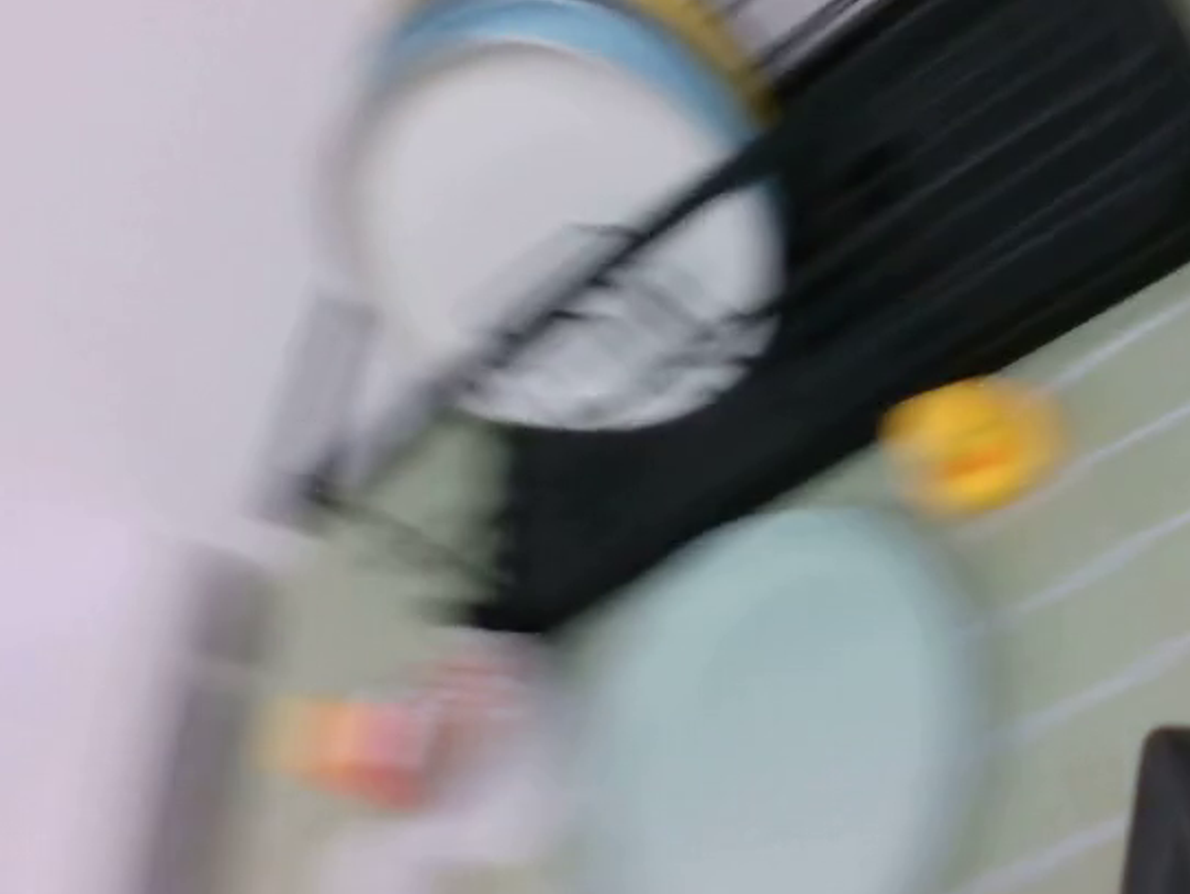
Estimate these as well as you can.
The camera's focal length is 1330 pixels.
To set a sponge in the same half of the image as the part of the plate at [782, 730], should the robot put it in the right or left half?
right

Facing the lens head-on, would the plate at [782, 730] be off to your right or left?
left

